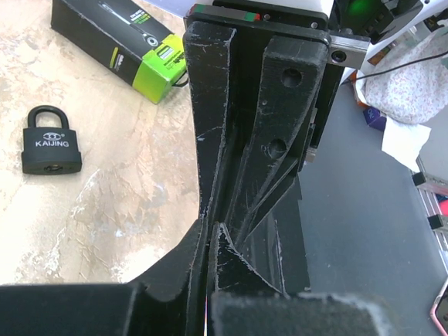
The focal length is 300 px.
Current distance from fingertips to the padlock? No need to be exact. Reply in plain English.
From the end effector fingertips to the padlock it is 253mm.
